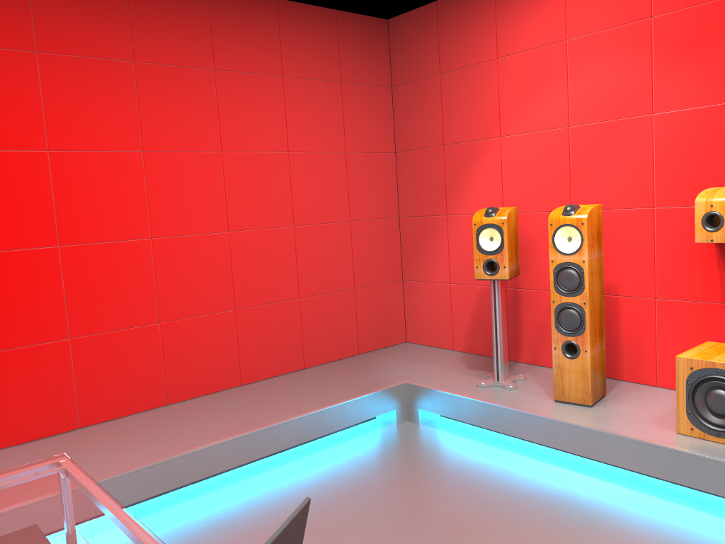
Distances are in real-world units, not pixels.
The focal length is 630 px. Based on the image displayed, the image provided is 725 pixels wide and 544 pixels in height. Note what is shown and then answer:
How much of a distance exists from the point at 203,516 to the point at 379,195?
2.70 meters

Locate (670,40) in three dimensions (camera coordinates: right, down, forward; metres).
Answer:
(1.59, -1.20, 3.25)

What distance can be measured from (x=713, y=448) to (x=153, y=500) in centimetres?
257

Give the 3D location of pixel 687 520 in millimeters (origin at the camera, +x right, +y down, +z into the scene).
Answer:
(1331, 1018, 2570)

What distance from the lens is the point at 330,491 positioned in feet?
9.99

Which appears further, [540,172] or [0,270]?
[540,172]

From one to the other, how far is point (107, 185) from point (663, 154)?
3.02 metres

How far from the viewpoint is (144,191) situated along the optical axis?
3610mm

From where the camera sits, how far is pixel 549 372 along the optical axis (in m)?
3.93

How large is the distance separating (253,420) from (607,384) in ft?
6.60

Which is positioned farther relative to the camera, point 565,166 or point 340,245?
point 340,245

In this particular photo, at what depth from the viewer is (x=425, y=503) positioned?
2863 millimetres

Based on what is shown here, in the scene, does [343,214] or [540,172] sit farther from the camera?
[343,214]

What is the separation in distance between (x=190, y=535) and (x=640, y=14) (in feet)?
11.2

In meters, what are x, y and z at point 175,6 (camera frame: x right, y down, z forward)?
(-1.10, -1.56, 3.68)

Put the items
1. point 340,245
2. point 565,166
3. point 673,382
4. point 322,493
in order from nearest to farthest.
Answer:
1. point 322,493
2. point 673,382
3. point 565,166
4. point 340,245

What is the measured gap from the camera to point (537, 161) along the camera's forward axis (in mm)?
3925

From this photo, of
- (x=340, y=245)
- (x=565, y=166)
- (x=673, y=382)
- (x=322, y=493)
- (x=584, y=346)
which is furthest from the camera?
(x=340, y=245)

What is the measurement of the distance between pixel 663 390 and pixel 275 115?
2889mm

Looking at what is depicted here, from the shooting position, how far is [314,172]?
4.38m

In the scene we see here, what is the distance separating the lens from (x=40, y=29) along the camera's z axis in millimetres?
3227

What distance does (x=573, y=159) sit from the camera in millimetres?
3737

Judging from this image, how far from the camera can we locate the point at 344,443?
3638mm
